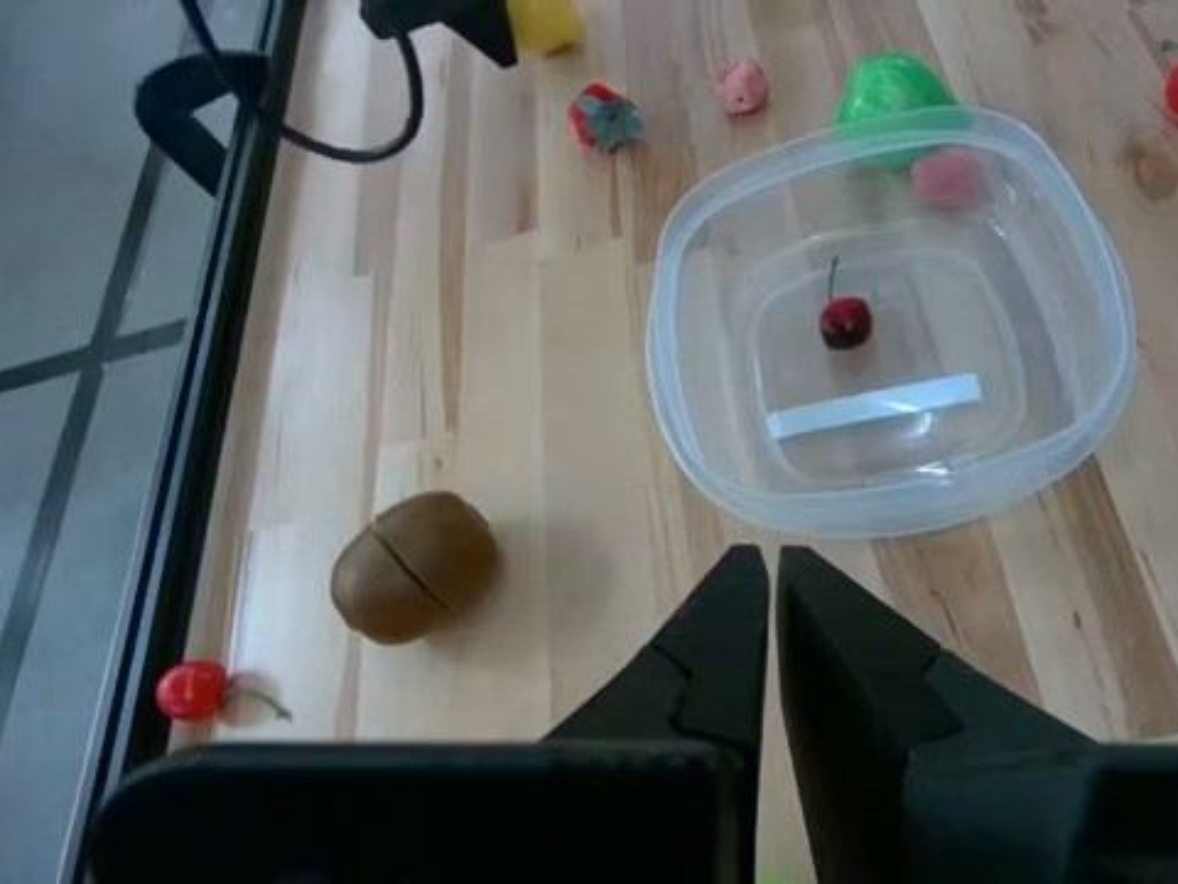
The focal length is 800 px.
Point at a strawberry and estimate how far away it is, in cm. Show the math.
Location: (602, 114)
Endpoints: (586, 86), (619, 146)
Size in pixels = sqrt((619 - 586)^2 + (146 - 86)^2) = 68 px
Real size: about 3.6 cm
Distance from the camera = focal length * real size / size in pixels = 800 * 3.6 / 68 = 42.4 cm
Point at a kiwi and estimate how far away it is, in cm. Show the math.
Location: (418, 563)
Endpoints: (344, 617), (482, 518)
Size in pixels = sqrt((482 - 344)^2 + (617 - 518)^2) = 170 px
Real size: about 6.2 cm
Distance from the camera = focal length * real size / size in pixels = 800 * 6.2 / 170 = 29.2 cm
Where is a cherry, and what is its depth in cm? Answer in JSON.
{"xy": [843, 317], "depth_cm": 33.7}
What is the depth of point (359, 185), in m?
0.489
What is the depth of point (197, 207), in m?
2.276
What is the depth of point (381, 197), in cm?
47.8
